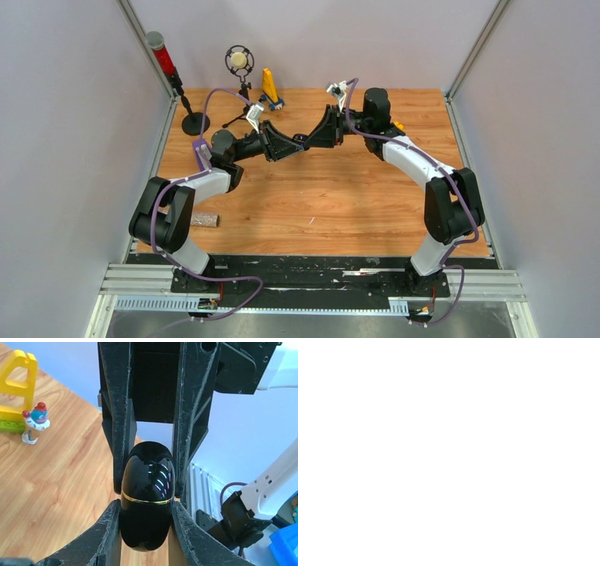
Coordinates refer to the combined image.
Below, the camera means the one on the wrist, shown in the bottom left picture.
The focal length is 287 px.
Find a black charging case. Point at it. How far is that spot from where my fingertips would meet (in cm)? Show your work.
Where the fingertips would meet: at (146, 506), depth ≈ 14.9 cm
Black charging case: at (146, 493), depth ≈ 11.1 cm
Forward = object depth − fingertip depth = 11.1 − 14.9 = -3.8 cm
Right of the fingertips ≈ 0.1 cm
Down from the fingertips ≈ -0.9 cm
Straight-line distance = √(forward² + right² + down²) = √((-3.8)² + 0.1² + (-0.9)²) = 3.9 cm
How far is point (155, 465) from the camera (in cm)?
11.8
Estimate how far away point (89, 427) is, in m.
0.656
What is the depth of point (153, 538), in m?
0.117
